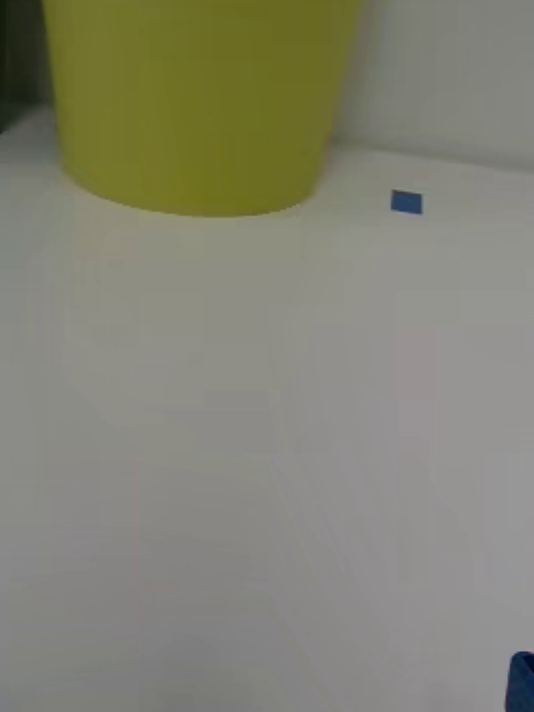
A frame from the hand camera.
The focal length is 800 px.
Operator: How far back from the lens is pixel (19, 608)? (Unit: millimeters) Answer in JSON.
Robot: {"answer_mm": 195}
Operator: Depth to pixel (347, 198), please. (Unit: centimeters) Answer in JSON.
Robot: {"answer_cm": 50.1}
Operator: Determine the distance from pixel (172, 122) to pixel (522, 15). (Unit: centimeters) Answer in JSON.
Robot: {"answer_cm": 26.6}
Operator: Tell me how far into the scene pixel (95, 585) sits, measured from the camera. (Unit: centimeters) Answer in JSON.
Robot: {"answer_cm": 20.6}
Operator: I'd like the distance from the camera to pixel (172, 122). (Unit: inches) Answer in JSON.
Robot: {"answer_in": 16.4}
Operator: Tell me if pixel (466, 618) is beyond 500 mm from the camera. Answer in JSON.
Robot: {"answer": false}
